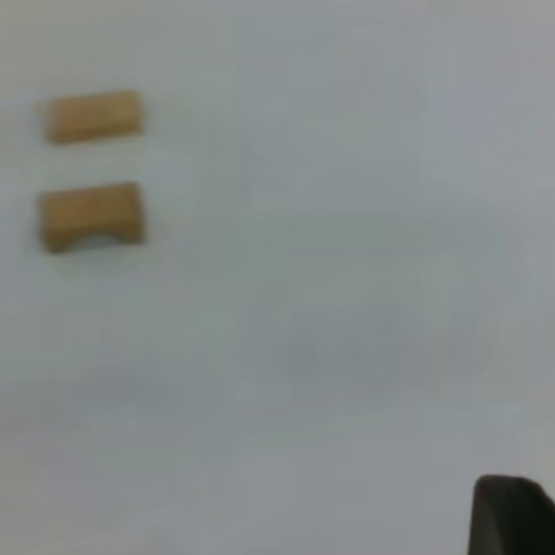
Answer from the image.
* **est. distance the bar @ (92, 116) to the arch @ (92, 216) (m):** 0.080
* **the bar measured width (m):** 0.026
